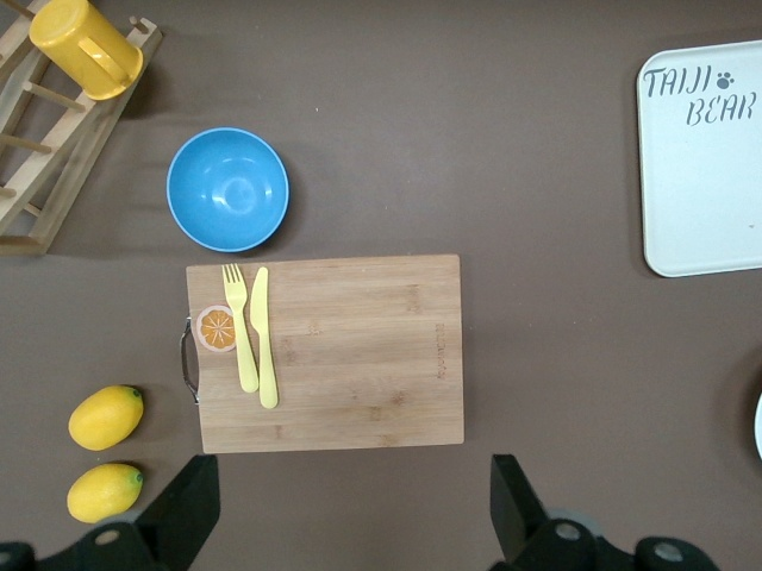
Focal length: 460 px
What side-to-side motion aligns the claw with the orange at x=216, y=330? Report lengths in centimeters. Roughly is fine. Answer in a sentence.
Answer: That's 19 centimeters left.
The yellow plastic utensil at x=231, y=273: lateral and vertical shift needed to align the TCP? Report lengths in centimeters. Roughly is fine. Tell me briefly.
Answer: 17 centimeters left and 5 centimeters up, roughly.
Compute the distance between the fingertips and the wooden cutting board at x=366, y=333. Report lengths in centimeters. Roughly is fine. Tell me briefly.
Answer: 40 centimeters in a straight line.
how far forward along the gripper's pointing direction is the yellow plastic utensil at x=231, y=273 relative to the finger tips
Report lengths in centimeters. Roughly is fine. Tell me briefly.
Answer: 39 centimeters.
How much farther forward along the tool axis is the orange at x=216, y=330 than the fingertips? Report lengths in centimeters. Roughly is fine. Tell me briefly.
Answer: About 39 centimeters along the axis.
